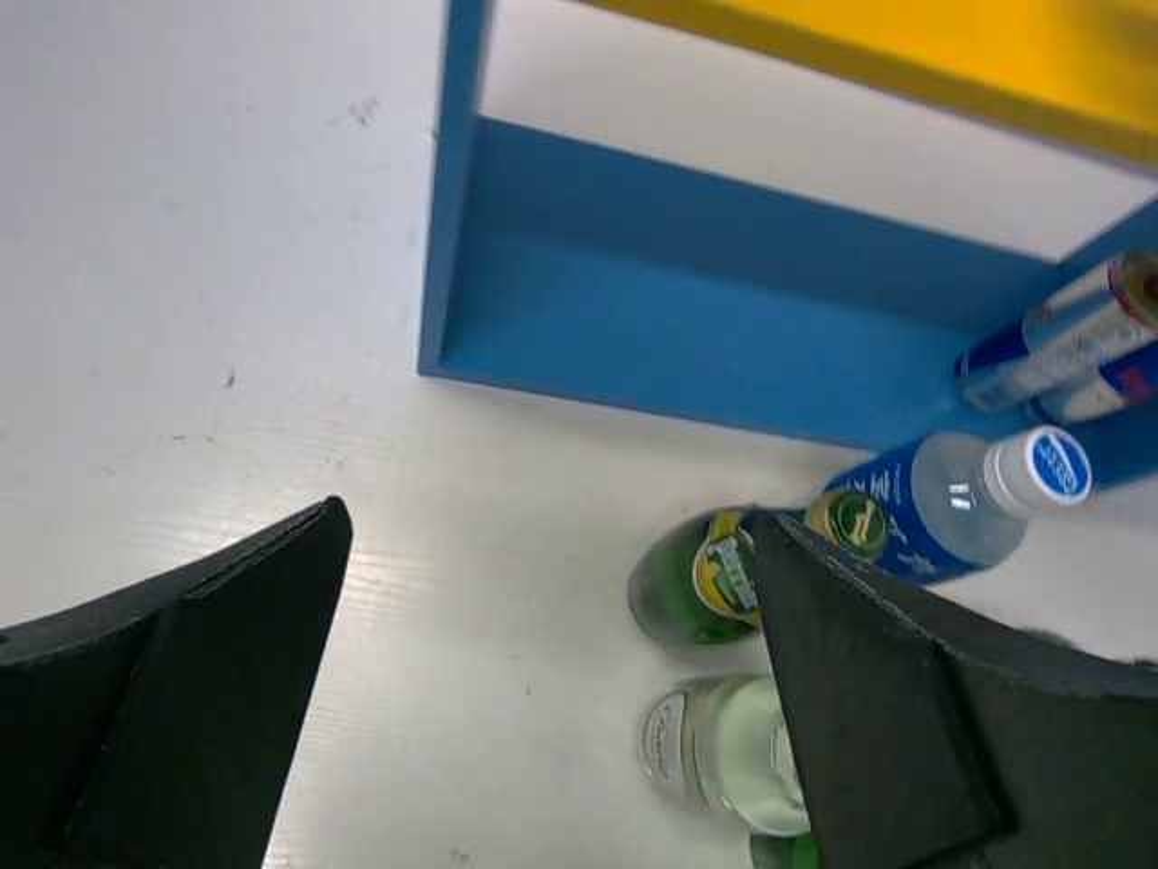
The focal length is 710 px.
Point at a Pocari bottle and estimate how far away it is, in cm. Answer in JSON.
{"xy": [963, 496], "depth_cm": 28.1}
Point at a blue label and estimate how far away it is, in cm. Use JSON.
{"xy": [914, 556], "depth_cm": 29.9}
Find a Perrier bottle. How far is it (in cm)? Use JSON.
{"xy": [693, 587], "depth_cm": 32.2}
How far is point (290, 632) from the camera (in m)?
0.12
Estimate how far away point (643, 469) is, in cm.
44.3
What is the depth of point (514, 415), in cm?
43.4
